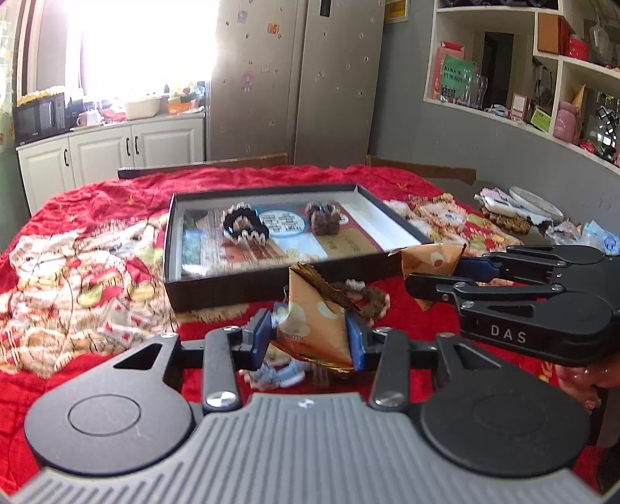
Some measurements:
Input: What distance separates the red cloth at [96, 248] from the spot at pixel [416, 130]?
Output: 1.45 m.
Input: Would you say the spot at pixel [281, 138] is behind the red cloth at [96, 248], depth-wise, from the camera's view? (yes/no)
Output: Yes.
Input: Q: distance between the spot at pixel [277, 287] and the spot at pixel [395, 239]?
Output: 0.21 m.
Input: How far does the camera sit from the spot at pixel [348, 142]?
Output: 1.57 m.
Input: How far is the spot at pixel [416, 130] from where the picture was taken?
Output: 1.33 m.
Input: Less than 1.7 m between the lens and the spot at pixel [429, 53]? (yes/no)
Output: Yes.
